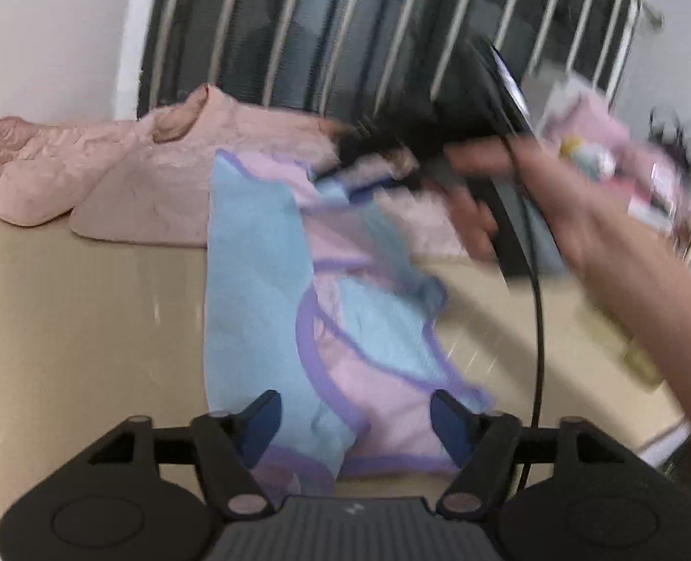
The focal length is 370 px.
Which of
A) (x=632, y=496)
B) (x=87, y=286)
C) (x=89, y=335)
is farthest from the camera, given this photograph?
(x=87, y=286)

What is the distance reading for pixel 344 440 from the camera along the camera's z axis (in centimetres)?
18.2

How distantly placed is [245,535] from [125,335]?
0.214 m

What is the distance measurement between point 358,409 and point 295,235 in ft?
0.618

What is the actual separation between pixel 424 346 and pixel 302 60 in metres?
0.789

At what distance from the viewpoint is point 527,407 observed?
0.238m

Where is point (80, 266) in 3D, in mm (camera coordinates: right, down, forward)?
(-230, -17, 258)

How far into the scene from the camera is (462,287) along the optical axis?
366mm

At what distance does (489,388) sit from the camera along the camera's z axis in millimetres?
248

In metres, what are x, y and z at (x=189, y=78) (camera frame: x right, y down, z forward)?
(-0.374, -0.490, 0.726)

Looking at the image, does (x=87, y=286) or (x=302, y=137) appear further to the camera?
(x=302, y=137)

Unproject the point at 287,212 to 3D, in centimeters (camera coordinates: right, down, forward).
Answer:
(-6.0, -7.0, 37.4)

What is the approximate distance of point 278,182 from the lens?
0.470 metres

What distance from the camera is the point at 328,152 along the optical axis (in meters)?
0.681

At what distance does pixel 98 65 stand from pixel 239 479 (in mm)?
879

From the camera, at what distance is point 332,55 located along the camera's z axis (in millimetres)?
723

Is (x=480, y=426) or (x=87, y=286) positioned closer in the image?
(x=480, y=426)

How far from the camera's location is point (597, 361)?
0.310m

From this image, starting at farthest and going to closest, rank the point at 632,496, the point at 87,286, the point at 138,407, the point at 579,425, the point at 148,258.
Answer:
the point at 148,258 > the point at 87,286 > the point at 138,407 > the point at 579,425 > the point at 632,496

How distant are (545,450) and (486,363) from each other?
206 mm

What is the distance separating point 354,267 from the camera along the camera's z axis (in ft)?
1.089

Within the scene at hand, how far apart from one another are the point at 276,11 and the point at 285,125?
0.282 m

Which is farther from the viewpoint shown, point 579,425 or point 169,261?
point 169,261
